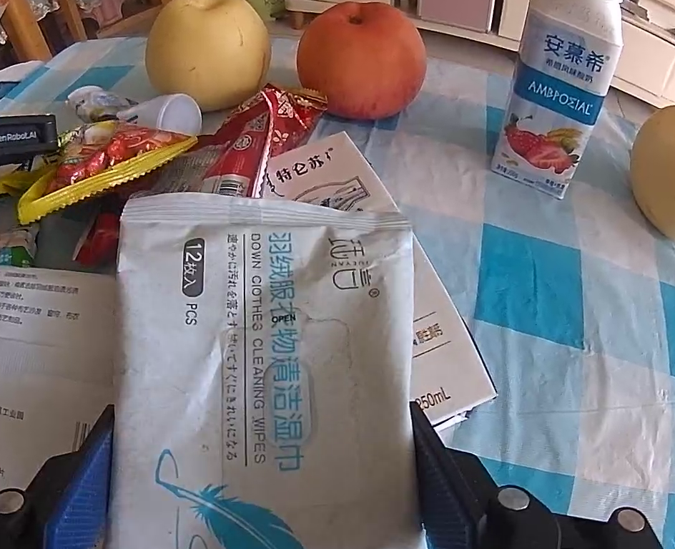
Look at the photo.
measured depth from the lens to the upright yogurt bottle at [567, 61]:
7 in
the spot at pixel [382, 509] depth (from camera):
4 in
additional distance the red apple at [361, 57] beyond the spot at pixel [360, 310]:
4 in
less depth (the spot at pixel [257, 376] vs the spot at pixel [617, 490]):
the spot at pixel [257, 376]
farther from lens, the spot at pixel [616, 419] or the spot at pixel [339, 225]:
the spot at pixel [616, 419]
